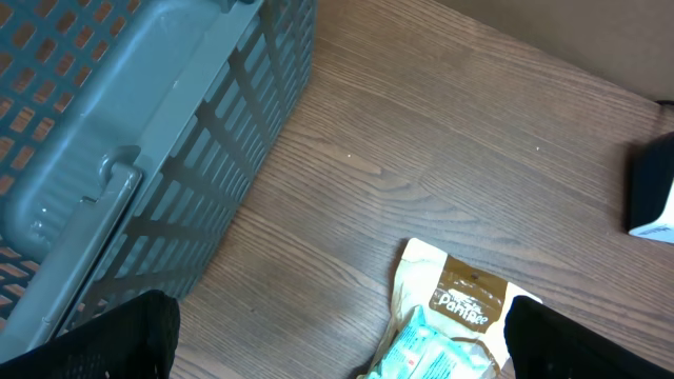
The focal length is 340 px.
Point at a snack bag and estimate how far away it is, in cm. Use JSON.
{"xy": [443, 342], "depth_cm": 32.4}
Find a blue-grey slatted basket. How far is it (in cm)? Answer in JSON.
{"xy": [153, 84], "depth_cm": 42.0}
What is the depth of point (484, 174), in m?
0.424
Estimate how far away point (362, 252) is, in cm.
40.3
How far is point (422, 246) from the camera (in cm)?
37.7
